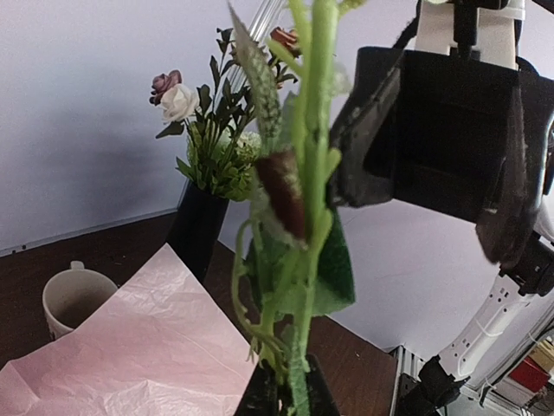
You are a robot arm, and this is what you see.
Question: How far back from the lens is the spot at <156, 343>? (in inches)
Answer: About 11 in from the camera.

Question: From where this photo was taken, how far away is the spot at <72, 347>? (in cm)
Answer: Looks like 22 cm.

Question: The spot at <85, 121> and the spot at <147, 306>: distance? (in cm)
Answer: About 38 cm, straight-line.

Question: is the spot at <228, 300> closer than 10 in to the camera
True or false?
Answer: false

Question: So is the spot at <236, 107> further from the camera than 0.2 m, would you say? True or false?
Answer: true

